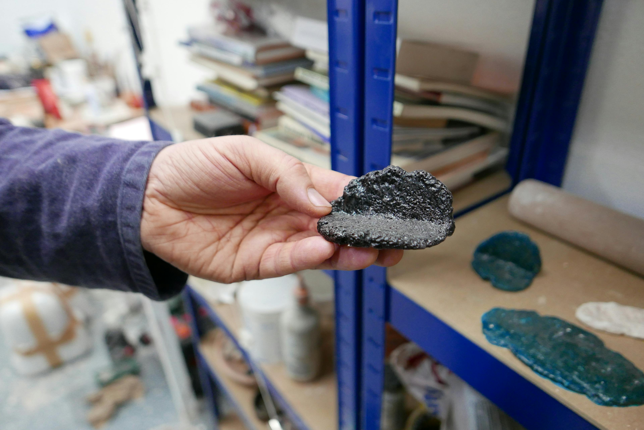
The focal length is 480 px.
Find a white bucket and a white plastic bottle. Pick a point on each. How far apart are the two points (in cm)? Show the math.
White bucket: pixel (265, 315), depth ≈ 103.2 cm
White plastic bottle: pixel (301, 338), depth ≈ 97.9 cm
Difference in the image plane ≈ 8.7 cm
Depth difference = 103.2 - 97.9 = 5.3 cm
Total distance = √(difference in the image plane² + depth difference²) = √(8.7² + 5.3²) = 10.2 cm
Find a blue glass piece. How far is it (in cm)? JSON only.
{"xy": [507, 261], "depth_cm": 66.8}
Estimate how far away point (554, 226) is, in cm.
71.4
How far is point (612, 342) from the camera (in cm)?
56.4
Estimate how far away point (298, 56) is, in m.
1.035
